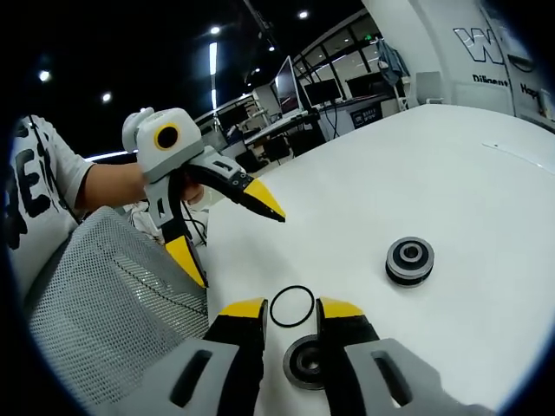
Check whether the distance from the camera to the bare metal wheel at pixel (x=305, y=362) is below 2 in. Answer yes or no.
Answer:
No
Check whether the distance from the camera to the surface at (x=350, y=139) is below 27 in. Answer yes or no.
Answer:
Yes
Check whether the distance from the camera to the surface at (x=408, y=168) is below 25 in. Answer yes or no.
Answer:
Yes
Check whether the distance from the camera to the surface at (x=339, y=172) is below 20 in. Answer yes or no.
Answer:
Yes
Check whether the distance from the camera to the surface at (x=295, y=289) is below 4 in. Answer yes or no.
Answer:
No
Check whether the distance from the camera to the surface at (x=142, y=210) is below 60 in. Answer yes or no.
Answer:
Yes
